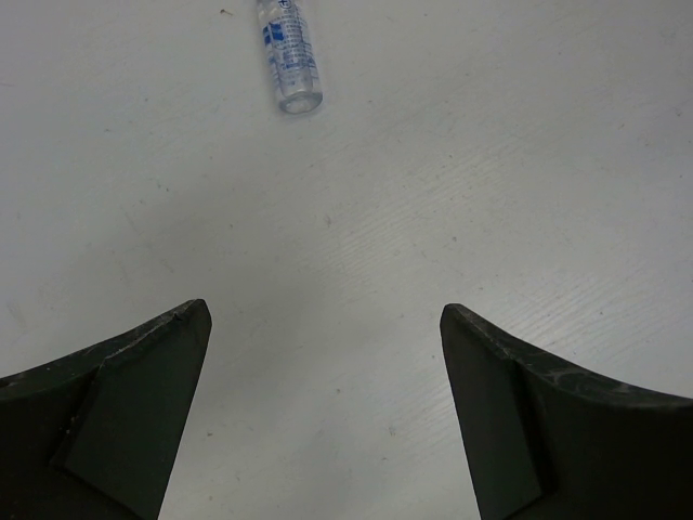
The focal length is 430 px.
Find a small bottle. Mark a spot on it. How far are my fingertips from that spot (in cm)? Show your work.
Where the fingertips would meet: at (323, 312), depth ≈ 14.9 cm
Small bottle: at (283, 22), depth ≈ 29.6 cm
Forward = object depth - fingertip depth = 29.6 - 14.9 = 14.7 cm
Right of the fingertips ≈ -3.3 cm
Down from the fingertips ≈ -18.7 cm
Distance = sqrt(forward^2 + right^2 + down^2) = sqrt(14.7^2 + (-3.3)^2 + (-18.7)^2) = 24.0 cm
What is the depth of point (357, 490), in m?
0.287
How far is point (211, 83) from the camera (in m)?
0.316
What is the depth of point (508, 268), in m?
0.293
